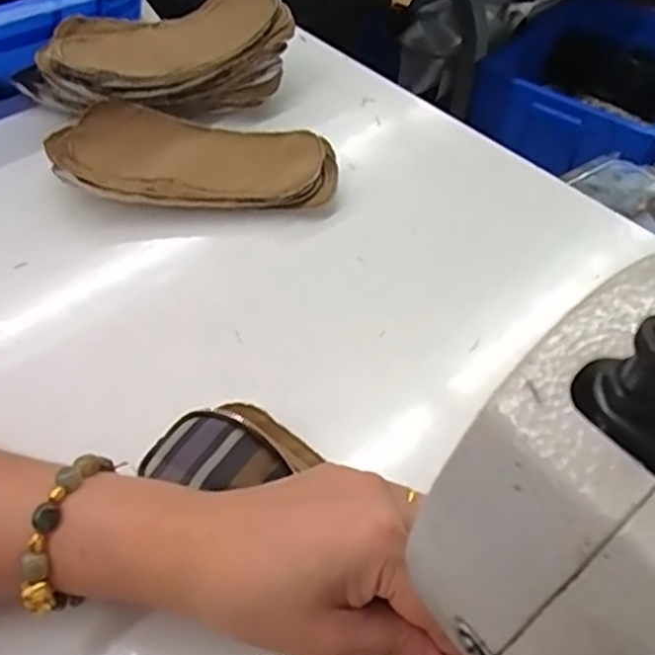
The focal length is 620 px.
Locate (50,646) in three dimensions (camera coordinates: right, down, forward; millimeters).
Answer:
(-124, 143, 280)

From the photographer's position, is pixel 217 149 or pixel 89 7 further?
pixel 89 7

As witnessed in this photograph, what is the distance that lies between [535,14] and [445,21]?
0.653 feet

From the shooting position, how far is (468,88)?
1182mm

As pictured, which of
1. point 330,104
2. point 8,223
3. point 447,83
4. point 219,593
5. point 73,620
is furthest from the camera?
point 447,83

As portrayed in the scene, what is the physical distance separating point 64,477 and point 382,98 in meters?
0.45

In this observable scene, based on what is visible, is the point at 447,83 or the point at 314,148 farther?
the point at 447,83

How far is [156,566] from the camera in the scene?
0.24 meters

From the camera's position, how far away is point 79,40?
0.51 m

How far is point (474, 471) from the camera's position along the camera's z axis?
0.12 metres

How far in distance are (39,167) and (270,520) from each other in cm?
37.7

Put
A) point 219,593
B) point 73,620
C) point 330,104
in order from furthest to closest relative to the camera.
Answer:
1. point 330,104
2. point 73,620
3. point 219,593

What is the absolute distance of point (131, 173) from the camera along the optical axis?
1.538ft

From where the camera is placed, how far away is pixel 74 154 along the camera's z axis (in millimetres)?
465

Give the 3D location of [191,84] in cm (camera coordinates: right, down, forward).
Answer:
(-11.3, -20.2, 51.6)

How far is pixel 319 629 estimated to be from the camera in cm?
24.1

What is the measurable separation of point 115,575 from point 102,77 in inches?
14.87

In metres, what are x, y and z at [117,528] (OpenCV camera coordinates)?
(-0.084, 0.080, 0.249)

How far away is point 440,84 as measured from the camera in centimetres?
125.9

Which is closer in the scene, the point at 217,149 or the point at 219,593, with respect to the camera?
the point at 219,593

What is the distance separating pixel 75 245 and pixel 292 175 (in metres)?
0.17

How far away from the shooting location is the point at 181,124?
496mm

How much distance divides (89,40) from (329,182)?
238 mm
